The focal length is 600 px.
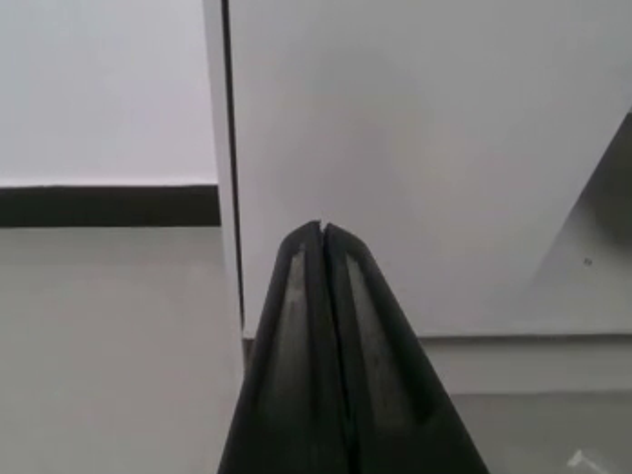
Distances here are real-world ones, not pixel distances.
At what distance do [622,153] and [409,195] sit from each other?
1.187ft

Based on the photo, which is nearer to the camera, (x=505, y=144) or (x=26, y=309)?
(x=505, y=144)

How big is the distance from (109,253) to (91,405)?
0.177m

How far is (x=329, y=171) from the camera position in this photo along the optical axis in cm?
33.8

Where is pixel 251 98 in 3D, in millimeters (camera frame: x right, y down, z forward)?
(-33, -69, 296)

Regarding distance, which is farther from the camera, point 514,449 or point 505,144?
point 514,449

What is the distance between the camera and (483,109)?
0.316m

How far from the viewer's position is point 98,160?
60.9 cm

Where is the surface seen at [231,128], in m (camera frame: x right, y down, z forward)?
(-0.045, -0.057, 0.309)

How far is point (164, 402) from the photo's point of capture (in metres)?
0.547

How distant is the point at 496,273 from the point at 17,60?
0.451 m

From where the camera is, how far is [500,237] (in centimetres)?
39.5

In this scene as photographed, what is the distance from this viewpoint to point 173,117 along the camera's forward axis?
57.9cm

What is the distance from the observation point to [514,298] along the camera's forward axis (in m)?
0.450

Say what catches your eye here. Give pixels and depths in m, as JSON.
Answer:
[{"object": "low white plinth", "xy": [567, 362], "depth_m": 0.600}, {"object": "white closed cabinet door", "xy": [458, 98], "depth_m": 0.310}]

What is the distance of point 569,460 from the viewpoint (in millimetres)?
553

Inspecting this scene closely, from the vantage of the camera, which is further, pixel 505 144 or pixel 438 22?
pixel 505 144

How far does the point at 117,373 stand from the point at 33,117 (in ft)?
0.870
